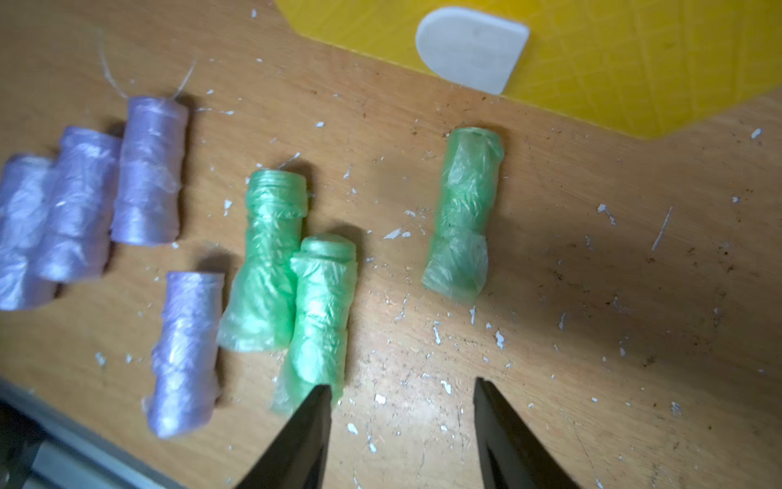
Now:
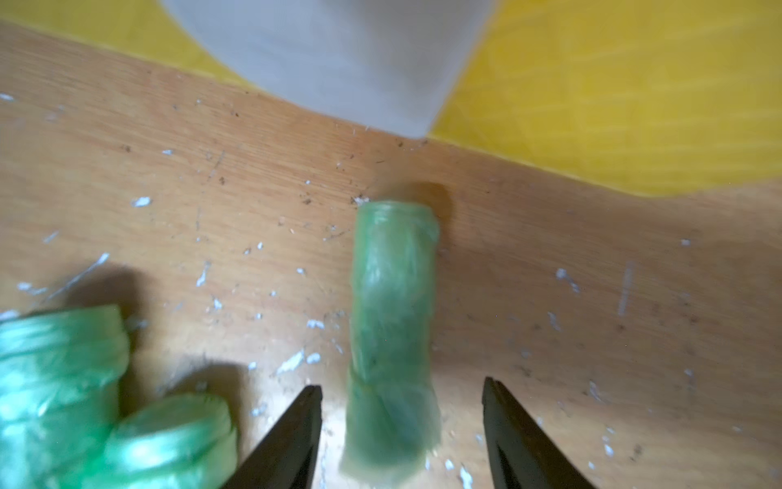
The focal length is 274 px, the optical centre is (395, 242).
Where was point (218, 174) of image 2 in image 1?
[362, 111]
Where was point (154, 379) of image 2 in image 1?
[315, 228]
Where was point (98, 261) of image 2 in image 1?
[294, 156]
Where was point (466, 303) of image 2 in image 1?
[518, 217]
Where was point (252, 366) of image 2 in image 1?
[369, 232]
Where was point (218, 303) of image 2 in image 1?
[354, 190]
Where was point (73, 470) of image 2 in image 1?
[286, 252]
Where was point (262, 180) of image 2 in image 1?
[388, 117]
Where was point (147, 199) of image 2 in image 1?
[322, 123]
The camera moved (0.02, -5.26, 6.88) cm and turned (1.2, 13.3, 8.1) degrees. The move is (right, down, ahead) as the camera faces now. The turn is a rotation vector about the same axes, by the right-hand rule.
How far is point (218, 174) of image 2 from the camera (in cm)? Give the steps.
Match in image 1: (362, 111)
Lens distortion: small, but non-square pixels can throw off triangulation
Estimated depth ≈ 13.6 cm
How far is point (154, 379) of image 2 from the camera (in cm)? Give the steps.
Match in image 1: (315, 228)
Lens distortion: small, but non-square pixels can throw off triangulation
Estimated depth ≈ 12.6 cm
